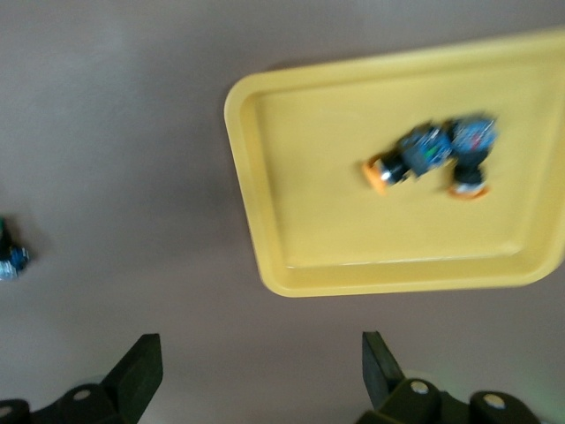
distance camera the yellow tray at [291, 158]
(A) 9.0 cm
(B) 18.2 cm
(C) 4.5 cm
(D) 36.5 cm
D
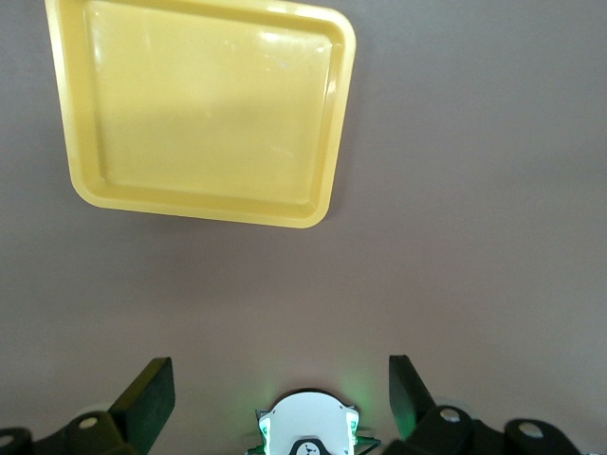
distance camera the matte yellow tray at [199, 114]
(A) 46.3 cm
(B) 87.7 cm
A
